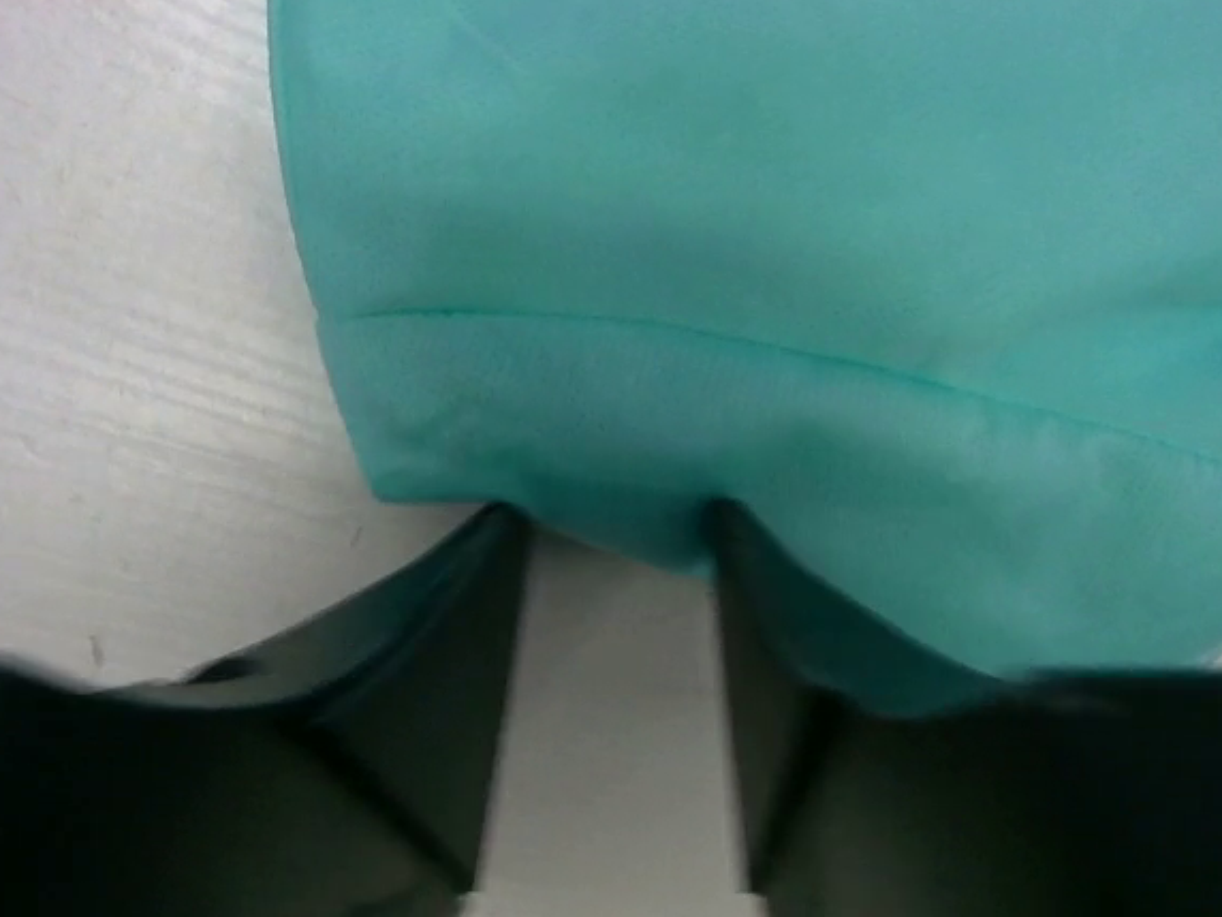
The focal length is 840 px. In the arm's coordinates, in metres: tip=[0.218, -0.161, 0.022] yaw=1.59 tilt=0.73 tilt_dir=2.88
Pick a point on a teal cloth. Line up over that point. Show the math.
Teal cloth: at (898, 221)
Where the gripper would land: (617, 504)
Gap right in the image ~ 0.050 m
Gap up in the image ~ 0.050 m
Image right, in the arm's axes = (cos(yaw), sin(yaw)) = (cos(1.59), sin(1.59)) = (-0.019, 1.000)
Image up, in the arm's axes = (-sin(yaw), cos(yaw)) = (-1.000, -0.019)
Move = gap right * image right + gap up * image up = 0.050 * (-0.019, 1.000) + 0.050 * (-1.000, -0.019) = (-0.051, 0.049) m
New position = tip + move = (0.218, -0.161) + (-0.051, 0.049) = (0.167, -0.112) m
Length of the move = sqrt((-0.051)**2 + 0.049**2) = 0.071 m
Already lined up (within 0.02 m)? 0.071 >= 0.02, so no
